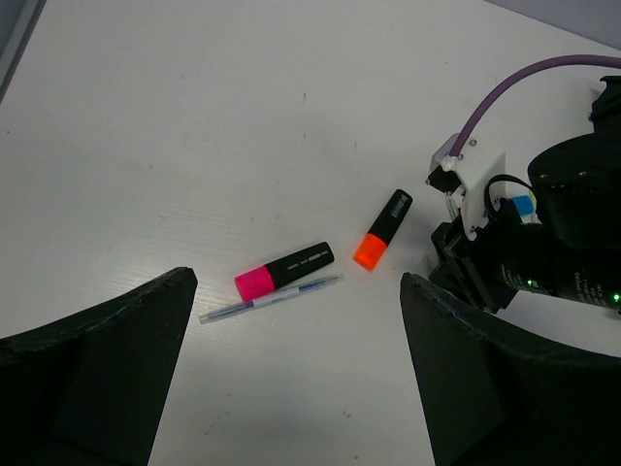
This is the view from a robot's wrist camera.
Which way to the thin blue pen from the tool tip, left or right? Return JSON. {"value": "left"}
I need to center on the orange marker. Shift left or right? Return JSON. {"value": "right"}
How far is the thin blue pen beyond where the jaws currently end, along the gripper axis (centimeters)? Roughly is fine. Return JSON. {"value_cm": 12}
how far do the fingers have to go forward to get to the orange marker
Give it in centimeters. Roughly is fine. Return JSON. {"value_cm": 18}
